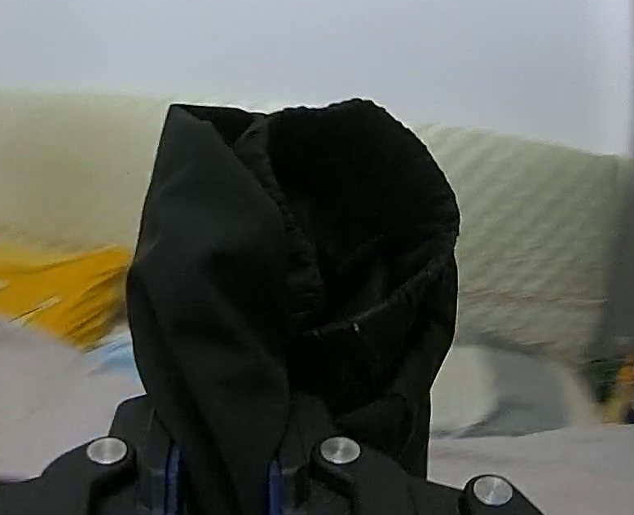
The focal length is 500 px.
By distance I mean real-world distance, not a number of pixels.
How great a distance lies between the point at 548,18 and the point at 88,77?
45.62 inches

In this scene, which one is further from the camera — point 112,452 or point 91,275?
point 91,275

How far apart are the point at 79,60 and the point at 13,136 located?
0.256 m

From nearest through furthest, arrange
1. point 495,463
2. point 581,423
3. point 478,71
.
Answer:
point 495,463, point 581,423, point 478,71

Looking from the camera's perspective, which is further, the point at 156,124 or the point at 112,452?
the point at 156,124

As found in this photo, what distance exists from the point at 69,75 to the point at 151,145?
0.323 meters

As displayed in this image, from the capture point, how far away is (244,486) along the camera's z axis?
83 mm

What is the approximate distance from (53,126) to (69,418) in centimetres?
74.3

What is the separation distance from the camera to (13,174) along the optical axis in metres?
1.065

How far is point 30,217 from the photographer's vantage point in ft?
3.550

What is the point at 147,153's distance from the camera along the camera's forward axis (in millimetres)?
1060

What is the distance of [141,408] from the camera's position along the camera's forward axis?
0.308 feet

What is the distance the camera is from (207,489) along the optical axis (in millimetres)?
86

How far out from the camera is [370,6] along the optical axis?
1.052 metres

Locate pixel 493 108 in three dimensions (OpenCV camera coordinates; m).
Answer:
(0.426, -0.336, 1.096)

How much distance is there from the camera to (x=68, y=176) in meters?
1.067

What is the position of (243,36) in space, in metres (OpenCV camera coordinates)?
(-0.156, -0.508, 1.069)

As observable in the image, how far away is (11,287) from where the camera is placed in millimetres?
927

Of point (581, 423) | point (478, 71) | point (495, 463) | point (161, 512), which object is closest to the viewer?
point (161, 512)

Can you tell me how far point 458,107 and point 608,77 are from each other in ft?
1.473

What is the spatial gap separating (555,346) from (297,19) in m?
0.981

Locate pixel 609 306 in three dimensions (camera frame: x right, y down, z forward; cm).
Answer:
(75.6, 13.3, 112.7)

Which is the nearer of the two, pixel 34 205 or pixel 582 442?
pixel 582 442
